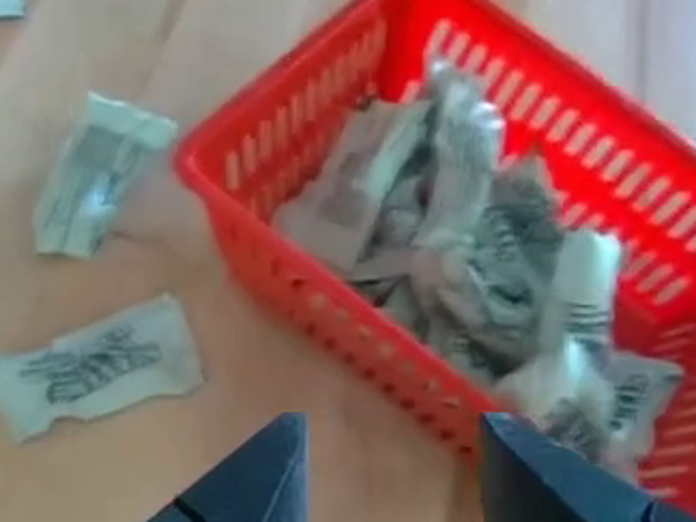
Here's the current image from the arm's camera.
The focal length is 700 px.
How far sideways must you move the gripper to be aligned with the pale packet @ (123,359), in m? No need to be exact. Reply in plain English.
The lateral offset of the pale packet @ (123,359) from the gripper fingertips is 0.07 m to the left.
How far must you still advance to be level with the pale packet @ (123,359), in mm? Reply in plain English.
Looking down the gripper's axis, the fingertips are behind the pale packet @ (123,359) by 81 mm.
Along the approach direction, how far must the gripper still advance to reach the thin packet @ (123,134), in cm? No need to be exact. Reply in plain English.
The gripper's remaining advance to be level with the thin packet @ (123,134) is 13 cm.
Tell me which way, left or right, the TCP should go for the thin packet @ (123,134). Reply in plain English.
The thin packet @ (123,134) lies to the gripper's left.
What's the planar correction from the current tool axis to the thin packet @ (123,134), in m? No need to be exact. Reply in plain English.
To line the gripper up with the thin packet @ (123,134) in its own frame, it should move 0.08 m to the left and 0.04 m up.
